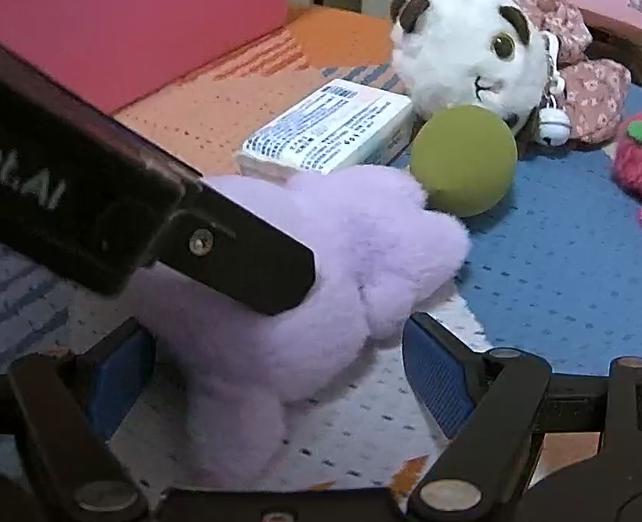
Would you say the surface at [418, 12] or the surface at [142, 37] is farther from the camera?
The surface at [142, 37].
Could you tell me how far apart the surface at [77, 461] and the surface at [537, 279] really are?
16.9 cm.
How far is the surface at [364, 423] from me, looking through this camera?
15.0 cm.
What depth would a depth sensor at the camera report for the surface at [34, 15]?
20.9 cm.
